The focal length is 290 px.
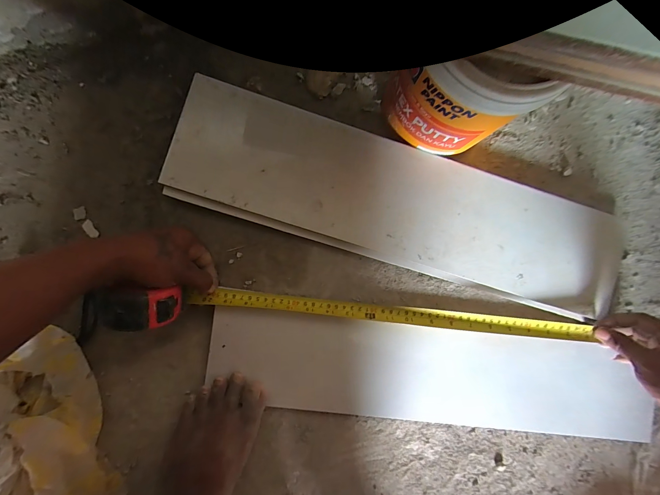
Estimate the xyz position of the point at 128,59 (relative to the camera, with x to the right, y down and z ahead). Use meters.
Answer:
(-0.258, -0.242, 0.374)

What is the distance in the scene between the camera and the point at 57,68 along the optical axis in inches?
14.70

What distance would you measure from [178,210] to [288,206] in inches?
5.61

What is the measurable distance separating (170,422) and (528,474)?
0.481m

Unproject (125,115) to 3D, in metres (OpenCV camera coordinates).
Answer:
(-0.262, -0.170, 0.374)

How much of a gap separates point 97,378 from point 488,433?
513 mm

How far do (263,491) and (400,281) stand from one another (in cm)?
32.2

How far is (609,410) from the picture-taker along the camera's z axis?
41.1 cm

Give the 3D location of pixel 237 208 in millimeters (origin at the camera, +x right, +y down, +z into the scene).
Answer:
(-113, -48, 359)

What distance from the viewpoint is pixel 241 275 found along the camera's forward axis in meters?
0.380

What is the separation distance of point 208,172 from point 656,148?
2.081ft

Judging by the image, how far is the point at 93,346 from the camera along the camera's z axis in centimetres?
36.2

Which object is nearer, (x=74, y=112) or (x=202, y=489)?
(x=202, y=489)

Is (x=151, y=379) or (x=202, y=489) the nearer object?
(x=202, y=489)

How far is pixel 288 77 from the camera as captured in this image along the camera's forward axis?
39.1 cm

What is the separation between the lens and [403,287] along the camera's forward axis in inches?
15.53

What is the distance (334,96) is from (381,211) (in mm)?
170

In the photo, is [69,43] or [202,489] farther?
[69,43]

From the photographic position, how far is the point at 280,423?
37.8cm

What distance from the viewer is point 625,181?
42.1 cm

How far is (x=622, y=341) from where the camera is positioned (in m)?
0.350
